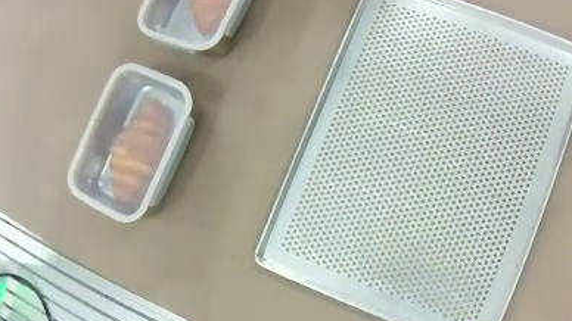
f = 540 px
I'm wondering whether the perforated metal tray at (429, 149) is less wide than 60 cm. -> yep
